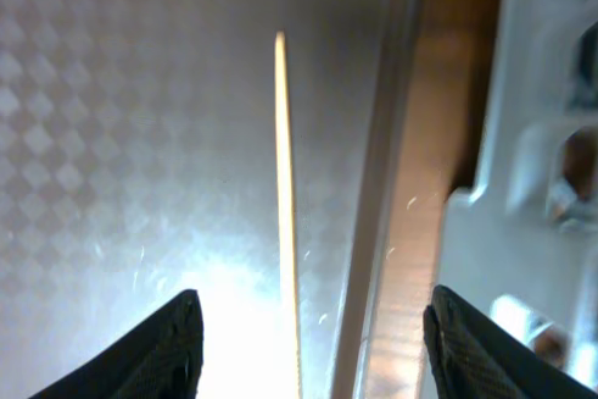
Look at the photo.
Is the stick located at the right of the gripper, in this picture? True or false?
false
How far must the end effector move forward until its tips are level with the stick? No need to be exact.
4 in
